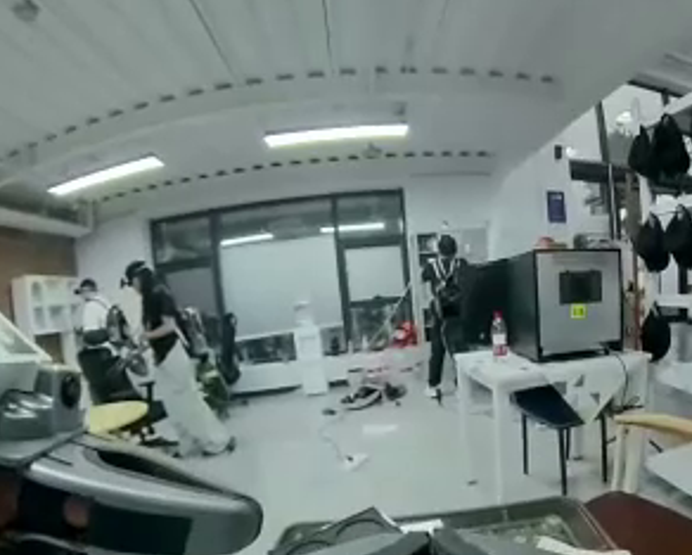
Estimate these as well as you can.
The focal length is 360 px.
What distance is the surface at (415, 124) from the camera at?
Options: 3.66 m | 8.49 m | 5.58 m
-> 3.66 m
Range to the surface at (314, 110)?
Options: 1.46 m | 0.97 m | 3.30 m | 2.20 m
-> 3.30 m
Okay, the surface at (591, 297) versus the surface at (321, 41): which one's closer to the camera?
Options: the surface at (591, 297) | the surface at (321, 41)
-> the surface at (591, 297)
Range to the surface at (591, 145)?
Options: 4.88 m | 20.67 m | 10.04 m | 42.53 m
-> 4.88 m
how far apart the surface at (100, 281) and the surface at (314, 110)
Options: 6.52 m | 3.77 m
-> 3.77 m
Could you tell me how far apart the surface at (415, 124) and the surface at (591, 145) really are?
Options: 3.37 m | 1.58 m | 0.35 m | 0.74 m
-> 3.37 m
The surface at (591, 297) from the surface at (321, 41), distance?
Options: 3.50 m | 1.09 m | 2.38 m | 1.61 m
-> 2.38 m
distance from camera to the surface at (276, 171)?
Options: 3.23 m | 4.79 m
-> 4.79 m
